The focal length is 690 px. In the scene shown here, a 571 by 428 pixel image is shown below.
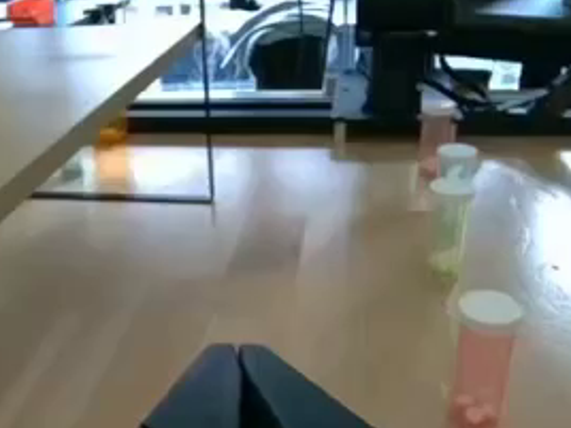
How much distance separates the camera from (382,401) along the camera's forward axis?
351mm

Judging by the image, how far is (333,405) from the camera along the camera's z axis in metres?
0.08

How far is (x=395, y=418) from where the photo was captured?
33.9 cm

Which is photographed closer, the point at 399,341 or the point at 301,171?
the point at 399,341

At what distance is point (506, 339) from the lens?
0.33m

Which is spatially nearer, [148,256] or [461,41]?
[148,256]

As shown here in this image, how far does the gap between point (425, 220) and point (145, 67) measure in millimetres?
245

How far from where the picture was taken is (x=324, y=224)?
0.54 m

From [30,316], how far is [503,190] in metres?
0.39

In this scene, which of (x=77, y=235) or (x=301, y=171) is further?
(x=301, y=171)

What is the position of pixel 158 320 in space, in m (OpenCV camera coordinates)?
(-0.078, 0.065, 0.414)

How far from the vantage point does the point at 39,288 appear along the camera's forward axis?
451mm

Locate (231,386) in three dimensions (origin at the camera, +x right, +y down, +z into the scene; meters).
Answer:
(-0.007, 0.022, 0.087)

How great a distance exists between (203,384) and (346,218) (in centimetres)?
46.4

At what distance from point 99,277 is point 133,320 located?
64mm

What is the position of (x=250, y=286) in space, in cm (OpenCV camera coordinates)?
(-2.4, 4.8, 45.2)

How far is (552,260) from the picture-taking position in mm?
484

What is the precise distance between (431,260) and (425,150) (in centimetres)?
23.0

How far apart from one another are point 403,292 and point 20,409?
241 mm

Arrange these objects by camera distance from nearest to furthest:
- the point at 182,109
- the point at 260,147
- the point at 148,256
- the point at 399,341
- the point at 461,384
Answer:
the point at 461,384, the point at 399,341, the point at 148,256, the point at 260,147, the point at 182,109

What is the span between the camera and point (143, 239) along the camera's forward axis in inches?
20.41

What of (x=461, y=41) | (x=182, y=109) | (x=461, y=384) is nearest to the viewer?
(x=461, y=384)

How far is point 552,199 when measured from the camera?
1.897ft
